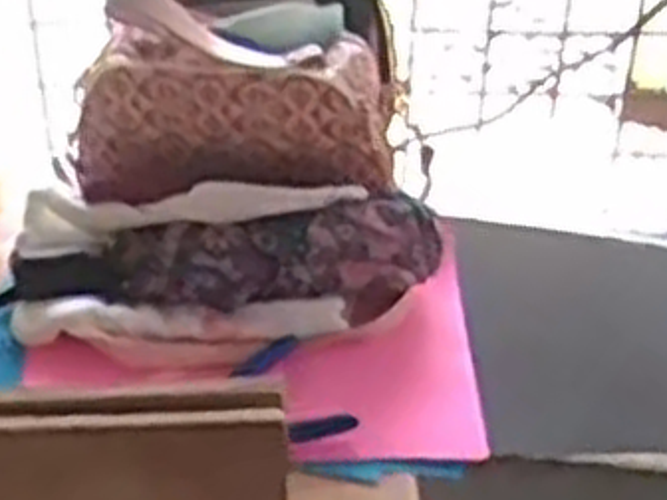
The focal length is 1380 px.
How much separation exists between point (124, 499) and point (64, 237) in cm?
27.3

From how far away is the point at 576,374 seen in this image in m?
1.277

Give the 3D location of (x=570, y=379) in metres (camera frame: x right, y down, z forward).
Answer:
(0.221, 0.121, 1.285)

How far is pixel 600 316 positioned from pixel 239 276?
1.453 feet

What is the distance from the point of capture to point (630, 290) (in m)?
1.195

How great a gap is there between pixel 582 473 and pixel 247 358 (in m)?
0.556

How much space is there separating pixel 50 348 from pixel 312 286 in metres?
0.176

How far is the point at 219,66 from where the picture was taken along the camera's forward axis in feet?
3.002

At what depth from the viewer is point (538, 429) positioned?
132.8 cm

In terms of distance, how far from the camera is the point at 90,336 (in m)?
0.900

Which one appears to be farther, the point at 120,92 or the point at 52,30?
the point at 52,30

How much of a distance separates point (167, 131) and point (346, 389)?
22.3 centimetres

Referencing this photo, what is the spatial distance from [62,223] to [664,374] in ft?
1.915

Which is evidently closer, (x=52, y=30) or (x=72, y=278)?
(x=72, y=278)

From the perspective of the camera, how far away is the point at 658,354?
1236mm

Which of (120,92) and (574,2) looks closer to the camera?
(120,92)

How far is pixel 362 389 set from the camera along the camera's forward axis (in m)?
0.871

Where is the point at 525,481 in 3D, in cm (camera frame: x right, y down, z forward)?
(19.1, 23.1, 138.0)

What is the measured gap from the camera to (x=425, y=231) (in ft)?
3.033

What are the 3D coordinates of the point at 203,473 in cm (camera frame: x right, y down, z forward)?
(-6.7, 11.5, 71.3)

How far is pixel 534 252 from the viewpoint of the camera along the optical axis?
120.1cm
